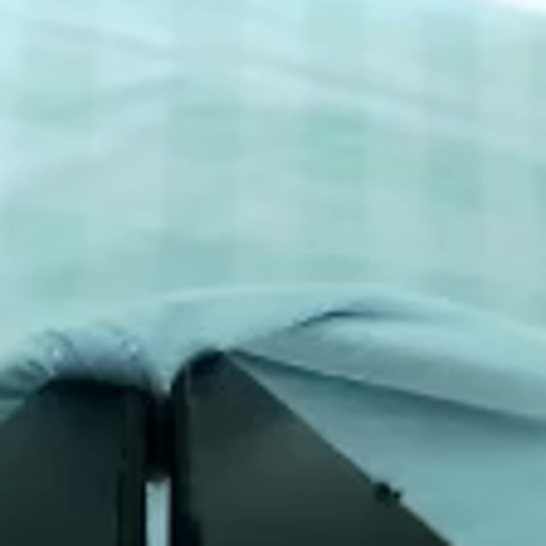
Operator: i need the depth for the point at (x=12, y=158)
(a) 12.8 inches
(b) 31.5 inches
(c) 20.1 inches
Robot: c
Operator: Tell me the distance between the camera and the point at (x=26, y=17).
(a) 20.9 inches
(b) 12.3 inches
Robot: a
Operator: What's the depth of the point at (x=421, y=31) in this frame?
(a) 25.6 inches
(b) 37.8 inches
(c) 82.0 inches
(d) 55.6 inches
Robot: a
